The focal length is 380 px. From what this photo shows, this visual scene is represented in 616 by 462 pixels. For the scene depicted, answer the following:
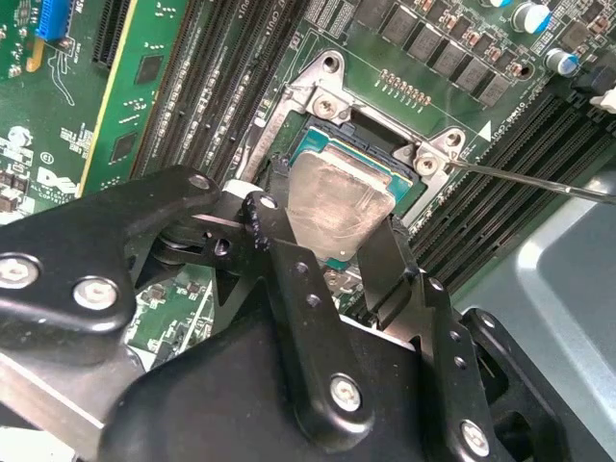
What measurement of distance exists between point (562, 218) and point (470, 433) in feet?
0.449

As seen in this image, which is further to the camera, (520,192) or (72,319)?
(520,192)

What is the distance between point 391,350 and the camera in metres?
0.087

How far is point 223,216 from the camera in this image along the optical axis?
10.7 centimetres

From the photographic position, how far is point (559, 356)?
0.143 meters

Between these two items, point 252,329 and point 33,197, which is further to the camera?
point 33,197

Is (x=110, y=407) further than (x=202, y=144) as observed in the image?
No

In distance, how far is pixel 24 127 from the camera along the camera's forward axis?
0.147 meters

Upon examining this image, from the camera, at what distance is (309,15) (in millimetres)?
125

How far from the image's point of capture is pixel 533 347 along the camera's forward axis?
0.153 meters

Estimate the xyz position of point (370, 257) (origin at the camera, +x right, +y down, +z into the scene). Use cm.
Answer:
(2.5, 1.1, 14.8)

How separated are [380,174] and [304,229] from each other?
36 mm

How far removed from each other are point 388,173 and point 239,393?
105 millimetres

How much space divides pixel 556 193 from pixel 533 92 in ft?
0.160

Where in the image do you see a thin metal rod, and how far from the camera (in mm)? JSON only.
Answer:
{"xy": [539, 184], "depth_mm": 111}

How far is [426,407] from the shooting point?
0.243ft

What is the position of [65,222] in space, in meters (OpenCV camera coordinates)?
(-0.044, -0.001, 0.069)

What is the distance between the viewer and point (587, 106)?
0.132 metres
